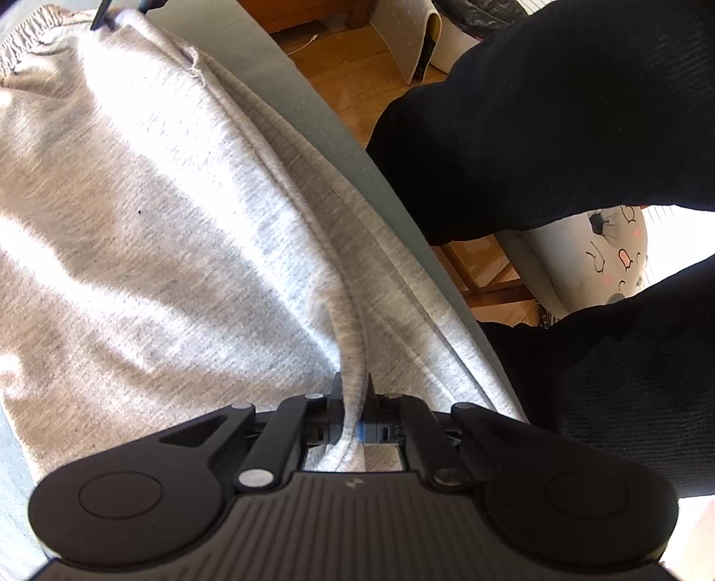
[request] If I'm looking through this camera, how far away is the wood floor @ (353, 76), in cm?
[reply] That's 74.0 centimetres.
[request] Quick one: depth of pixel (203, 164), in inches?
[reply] 5.8 inches from the camera.
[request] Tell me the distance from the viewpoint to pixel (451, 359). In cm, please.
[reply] 18.1 centimetres.
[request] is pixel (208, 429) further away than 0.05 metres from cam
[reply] yes
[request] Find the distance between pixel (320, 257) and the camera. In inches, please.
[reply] I'd say 5.9 inches.
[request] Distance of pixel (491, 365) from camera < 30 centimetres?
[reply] yes
